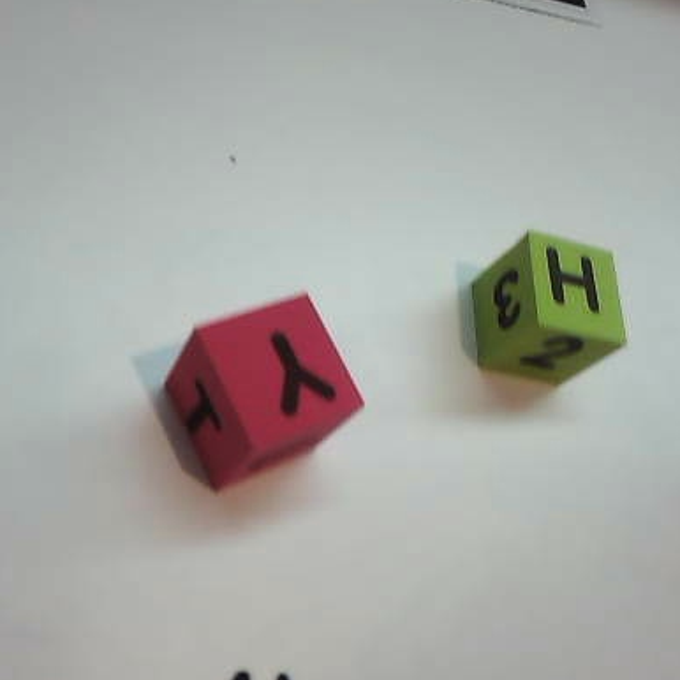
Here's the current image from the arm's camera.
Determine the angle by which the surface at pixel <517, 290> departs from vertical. 1 degree
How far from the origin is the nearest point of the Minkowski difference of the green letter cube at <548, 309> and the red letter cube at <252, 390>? 10.4 cm
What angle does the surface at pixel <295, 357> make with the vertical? 90 degrees
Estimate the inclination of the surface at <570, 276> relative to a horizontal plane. 0 degrees
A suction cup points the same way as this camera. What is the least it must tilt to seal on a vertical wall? 53 degrees
